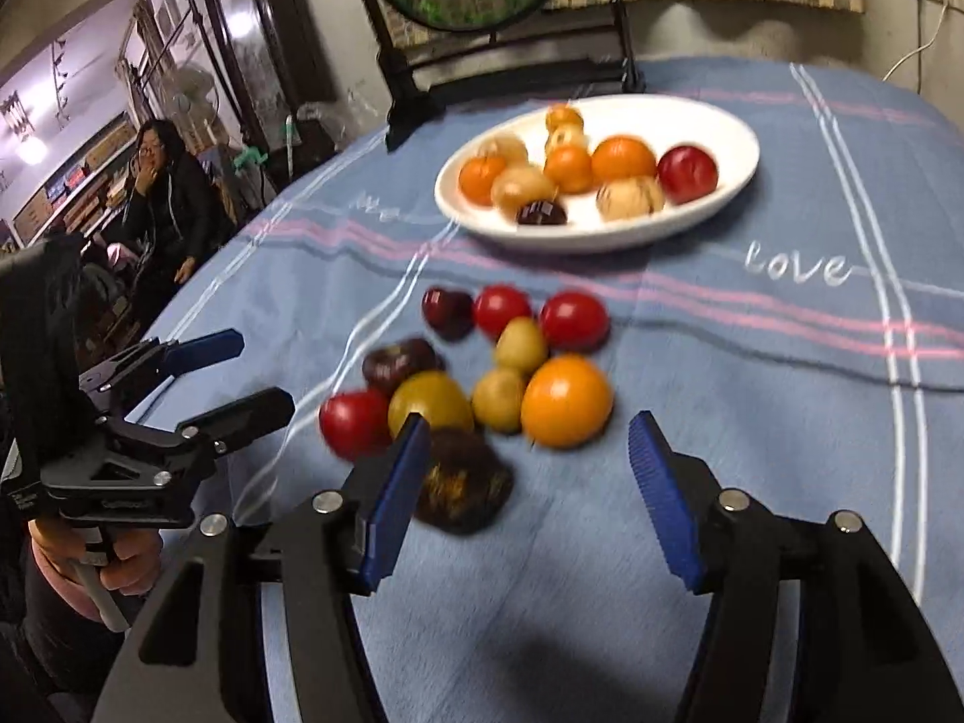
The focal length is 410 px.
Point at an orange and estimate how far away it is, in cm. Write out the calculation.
Location: (568, 399)
Endpoints: (547, 447), (587, 360)
Apparent span = sqrt((587 - 547)**2 + (447 - 360)**2) = 96 px
Physical span ~ 3.8 cm
Distance from the camera = focal length * physical span / apparent span = 410 * 3.8 / 96 = 16.2 cm
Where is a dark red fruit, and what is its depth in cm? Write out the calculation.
Location: (576, 323)
Endpoints: (539, 321), (609, 321)
Apparent span = 609 - 539 = 70 px
Physical span ~ 3.4 cm
Distance from the camera = focal length * physical span / apparent span = 410 * 3.4 / 70 = 19.9 cm
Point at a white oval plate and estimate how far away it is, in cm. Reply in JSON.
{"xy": [665, 121], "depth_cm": 33.8}
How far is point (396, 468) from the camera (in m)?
0.088
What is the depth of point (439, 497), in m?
0.136
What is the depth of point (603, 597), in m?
0.119
